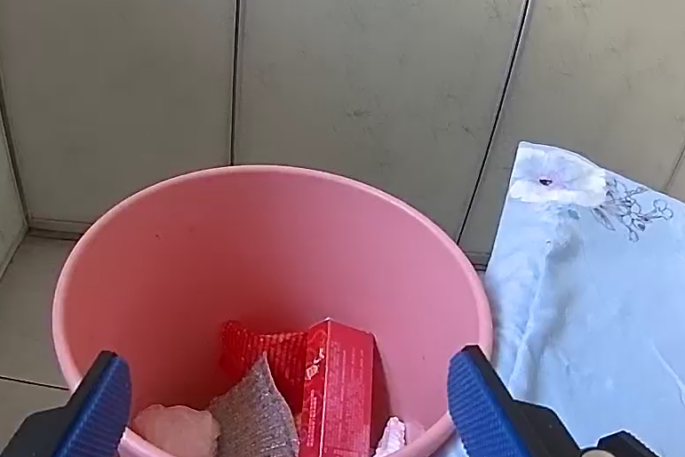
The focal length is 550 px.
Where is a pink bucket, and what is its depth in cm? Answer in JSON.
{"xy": [275, 249], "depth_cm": 38.0}
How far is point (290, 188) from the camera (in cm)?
36.0
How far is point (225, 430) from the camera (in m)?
0.368
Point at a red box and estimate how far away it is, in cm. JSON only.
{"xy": [334, 426], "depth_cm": 33.2}
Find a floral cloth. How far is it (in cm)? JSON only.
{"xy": [625, 301], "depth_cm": 30.0}
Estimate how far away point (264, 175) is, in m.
0.356
